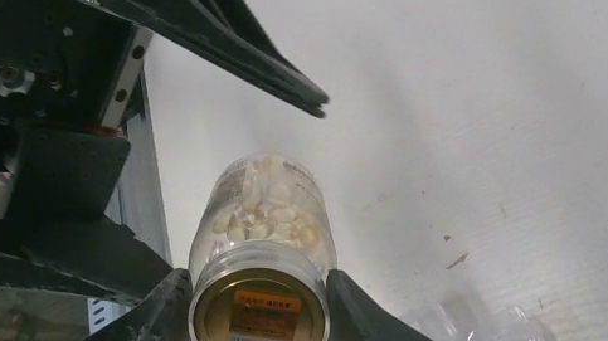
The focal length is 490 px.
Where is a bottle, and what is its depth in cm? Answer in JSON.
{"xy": [262, 257], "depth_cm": 13.2}
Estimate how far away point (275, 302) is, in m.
0.133
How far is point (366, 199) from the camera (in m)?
0.349
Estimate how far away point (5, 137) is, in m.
0.192
